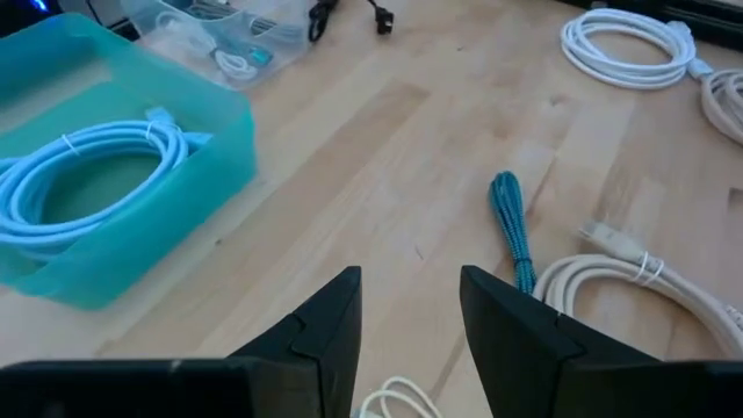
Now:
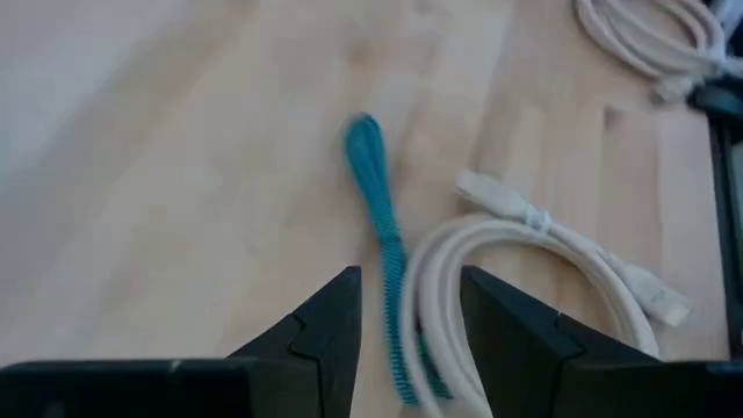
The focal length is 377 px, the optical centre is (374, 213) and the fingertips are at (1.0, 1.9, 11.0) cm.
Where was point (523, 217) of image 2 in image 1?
[637, 261]
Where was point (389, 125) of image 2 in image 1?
[525, 183]
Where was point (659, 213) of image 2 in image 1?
out of view
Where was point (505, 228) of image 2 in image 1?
[619, 266]
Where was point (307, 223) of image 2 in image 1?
[460, 243]
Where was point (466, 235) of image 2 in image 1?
[582, 266]
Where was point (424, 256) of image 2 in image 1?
[547, 279]
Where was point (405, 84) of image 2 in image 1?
[540, 155]
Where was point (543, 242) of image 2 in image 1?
[656, 283]
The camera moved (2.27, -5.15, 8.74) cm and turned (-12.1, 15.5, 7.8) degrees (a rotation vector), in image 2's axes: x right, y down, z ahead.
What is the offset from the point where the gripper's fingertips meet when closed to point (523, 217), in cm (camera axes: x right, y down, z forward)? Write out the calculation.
Same point in image 1: (637, 261)
Lens distortion: small
Corrected for the turn = (637, 261) rotated by (12.1, -15.5, -7.8) degrees = (506, 155)
Parallax in y = 155 - 217 = -62 px
Pixels from centre = 155 - 213 = -58 px
Depth = (focal length * move down - pixels from centre * move ahead) / parallax = (377 * (-5.15) - (-58) * 8.74) / (-62) = (-1941.55 - (-506.92)) / (-62) = -1434.63 / (-62) = 23.1 cm
Right of the camera = (x - centre x) * depth / focal length = (523 - 374) * 23.1 / 377 = 9.1 cm
Down from the camera = (y - centre y) * depth / focal length = (217 - 213) * 23.1 / 377 = 0.2 cm
From the fingertips = (right, down, depth) - fingertips = (9.1, 0.2, 23.1) - (1.0, 1.9, 11.0) = (8.1, -1.7, 12.1) cm
If I closed now, would that point be between the fingertips? no
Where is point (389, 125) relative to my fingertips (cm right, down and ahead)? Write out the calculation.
Same point in image 1: (525, 183)
Lens distortion: small
Corrected for the turn = (525, 183) rotated by (12.1, -15.5, -7.8) degrees = (409, 92)
Parallax in y = 92 - 125 = -33 px
Pixels from centre = 92 - 213 = -121 px
Depth = (focal length * move down - pixels from centre * move ahead) / parallax = (377 * (-5.15) - (-121) * 8.74) / (-33) = (-1941.55 - (-1057.54)) / (-33) = -884.01 / (-33) = 26.8 cm
Right of the camera = (x - centre x) * depth / focal length = (389 - 374) * 26.8 / 377 = 1.1 cm
Down from the camera = (y - centre y) * depth / focal length = (125 - 213) * 26.8 / 377 = -6.3 cm
From the fingertips = (right, down, depth) - fingertips = (1.1, -6.3, 26.8) - (1.0, 1.9, 11.0) = (0.1, -8.2, 15.8) cm
If I closed now, would that point be between the fingertips? no
